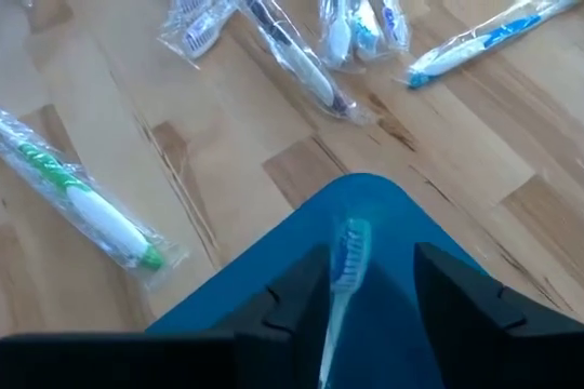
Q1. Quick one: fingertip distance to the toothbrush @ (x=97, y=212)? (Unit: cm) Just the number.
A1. 16.5

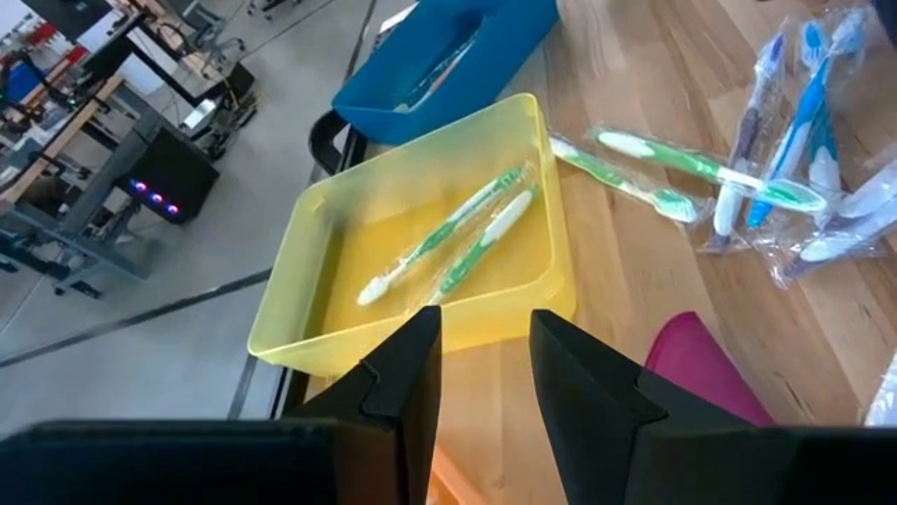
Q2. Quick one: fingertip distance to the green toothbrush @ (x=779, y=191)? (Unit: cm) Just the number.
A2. 23.1

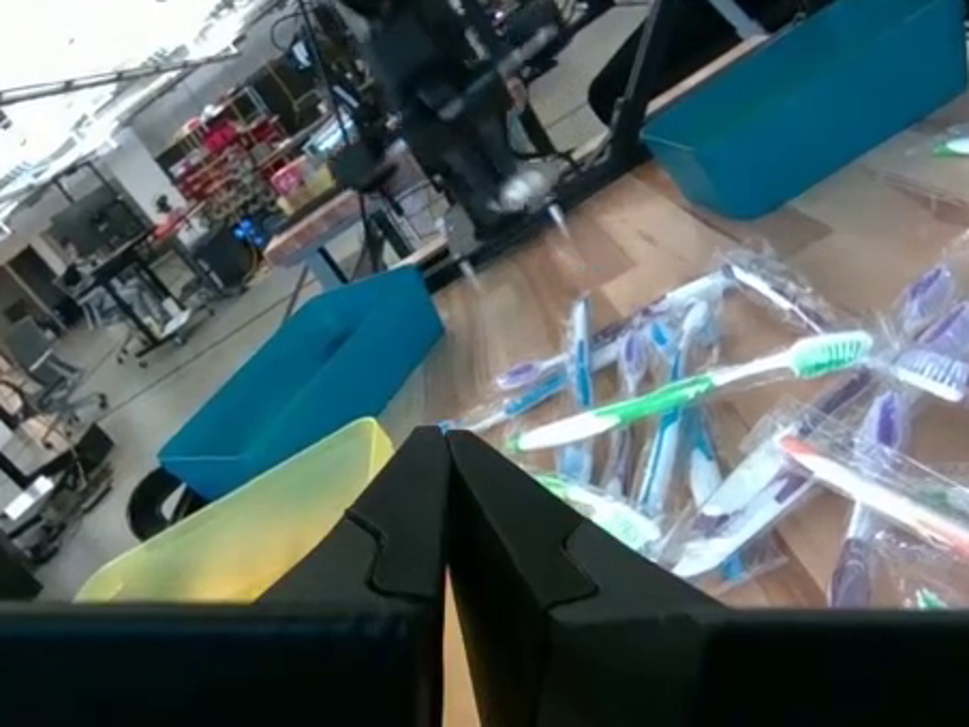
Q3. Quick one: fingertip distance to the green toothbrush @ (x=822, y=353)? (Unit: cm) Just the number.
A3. 28.3

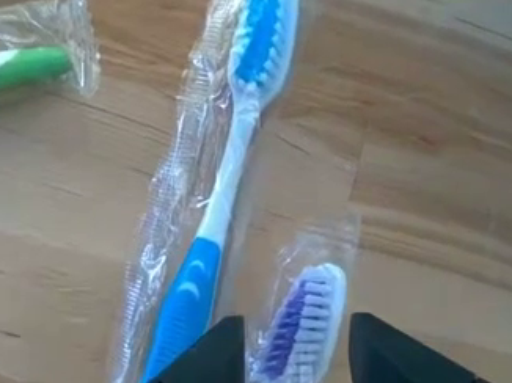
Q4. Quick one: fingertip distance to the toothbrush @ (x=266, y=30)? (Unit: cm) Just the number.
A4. 6.8

